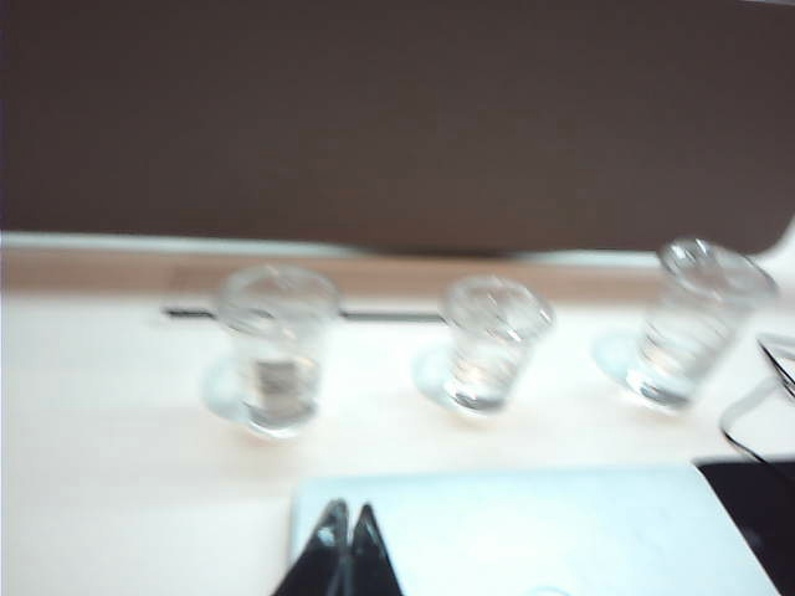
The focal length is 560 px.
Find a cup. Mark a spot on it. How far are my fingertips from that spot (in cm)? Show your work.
Where the fingertips would meet: pixel (352, 525), depth ≈ 9.5 cm
Cup: pixel (277, 309), depth ≈ 43.3 cm
Ahead = object depth - fingertip depth = 43.3 - 9.5 = 33.8 cm
Right of the fingertips ≈ -9.1 cm
Down from the fingertips ≈ -3.0 cm
Straight-line distance = √(ahead² + right² + down²) = √(33.8² + (-9.1)² + (-3.0)²) = 35.1 cm
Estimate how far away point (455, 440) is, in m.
0.495
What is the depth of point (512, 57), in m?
0.583
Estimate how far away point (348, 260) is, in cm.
73.8
